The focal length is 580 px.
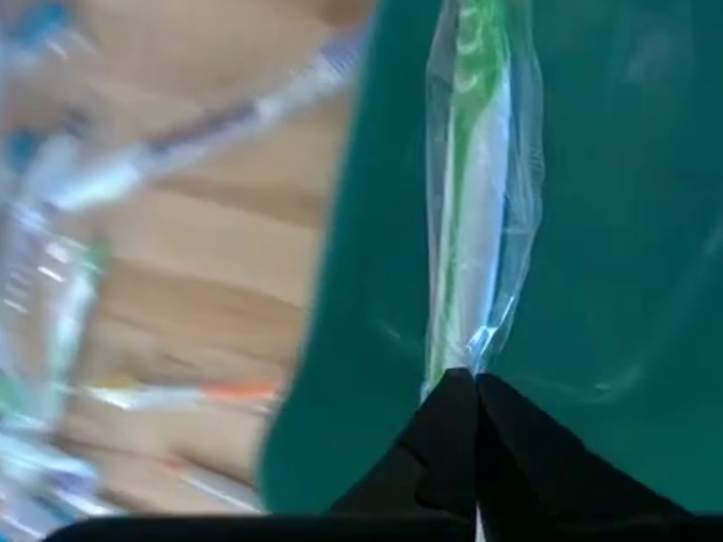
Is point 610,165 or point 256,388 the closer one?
point 610,165

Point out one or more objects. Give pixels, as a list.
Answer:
- green toothbrush (472,185)

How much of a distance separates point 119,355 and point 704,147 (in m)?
0.316

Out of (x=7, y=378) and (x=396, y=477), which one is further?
(x=7, y=378)

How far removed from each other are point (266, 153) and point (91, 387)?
0.613 feet

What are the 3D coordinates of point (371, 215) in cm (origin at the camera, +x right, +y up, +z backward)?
(0.5, 2.5, -26.7)

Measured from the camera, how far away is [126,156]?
282 mm

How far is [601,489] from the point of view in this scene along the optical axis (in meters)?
0.060

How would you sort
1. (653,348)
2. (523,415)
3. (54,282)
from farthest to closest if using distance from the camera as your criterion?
(54,282)
(653,348)
(523,415)

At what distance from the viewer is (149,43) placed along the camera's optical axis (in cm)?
25.8

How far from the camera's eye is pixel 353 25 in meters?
0.239

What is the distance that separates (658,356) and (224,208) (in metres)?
0.221

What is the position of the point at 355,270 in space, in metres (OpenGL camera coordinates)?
(-0.002, 0.000, -0.278)

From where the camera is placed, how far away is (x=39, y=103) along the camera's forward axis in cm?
27.8

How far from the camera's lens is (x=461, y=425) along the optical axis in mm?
79

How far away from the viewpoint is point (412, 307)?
0.909ft

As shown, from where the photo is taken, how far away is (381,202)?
0.864 feet

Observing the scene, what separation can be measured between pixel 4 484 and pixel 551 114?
415 millimetres
